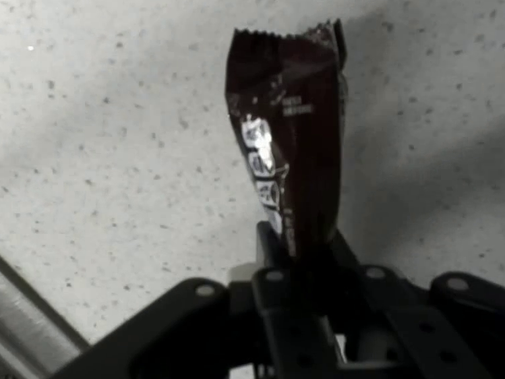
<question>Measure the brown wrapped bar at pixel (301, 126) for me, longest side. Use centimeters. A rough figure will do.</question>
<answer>roughly 5 centimeters</answer>
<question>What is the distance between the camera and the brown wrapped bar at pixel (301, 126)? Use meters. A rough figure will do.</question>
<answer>roughly 0.13 meters</answer>
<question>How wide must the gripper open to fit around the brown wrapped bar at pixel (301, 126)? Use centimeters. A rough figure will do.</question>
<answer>roughly 3 centimeters</answer>
